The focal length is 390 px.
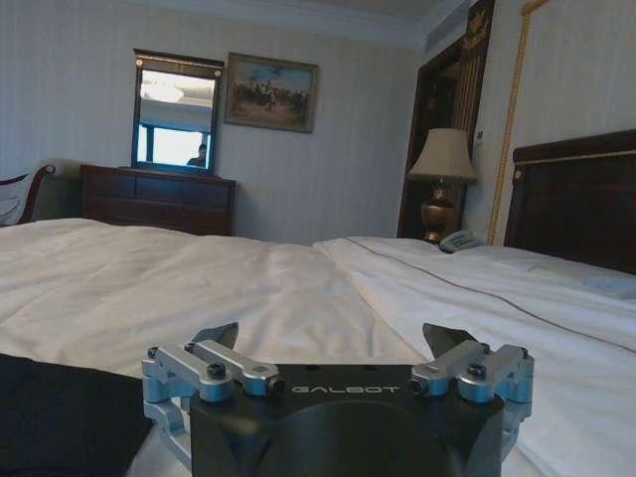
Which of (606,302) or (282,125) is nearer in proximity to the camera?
(606,302)

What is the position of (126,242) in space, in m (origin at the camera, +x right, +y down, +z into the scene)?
(-0.567, 0.002, 1.176)

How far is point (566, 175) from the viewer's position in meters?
1.708

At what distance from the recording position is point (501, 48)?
7.722ft

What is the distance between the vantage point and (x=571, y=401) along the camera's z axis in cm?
37.0

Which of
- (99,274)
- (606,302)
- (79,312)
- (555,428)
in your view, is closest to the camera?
(555,428)

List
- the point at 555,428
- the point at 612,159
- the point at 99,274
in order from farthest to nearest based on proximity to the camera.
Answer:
1. the point at 612,159
2. the point at 99,274
3. the point at 555,428

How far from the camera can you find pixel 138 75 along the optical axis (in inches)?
129.50

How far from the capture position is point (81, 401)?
1.207 feet

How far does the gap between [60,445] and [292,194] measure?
3.387 m

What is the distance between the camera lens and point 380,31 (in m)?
3.565

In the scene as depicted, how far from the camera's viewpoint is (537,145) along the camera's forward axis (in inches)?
73.52

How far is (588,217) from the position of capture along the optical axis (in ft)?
5.218

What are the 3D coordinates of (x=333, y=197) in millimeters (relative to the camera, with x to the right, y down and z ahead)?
(185, -426, 3700)

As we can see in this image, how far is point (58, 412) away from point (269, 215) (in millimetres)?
3317

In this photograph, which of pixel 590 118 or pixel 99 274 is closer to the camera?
pixel 99 274

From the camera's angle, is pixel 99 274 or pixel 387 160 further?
pixel 387 160

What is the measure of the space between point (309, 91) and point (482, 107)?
1611 mm

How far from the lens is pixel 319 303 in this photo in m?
0.799

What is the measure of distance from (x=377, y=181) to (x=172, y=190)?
1.858 m

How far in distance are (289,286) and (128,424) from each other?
54.0 cm

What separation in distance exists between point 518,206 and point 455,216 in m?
0.550

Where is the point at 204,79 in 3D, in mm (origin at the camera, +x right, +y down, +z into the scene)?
(-955, -1424, 3377)
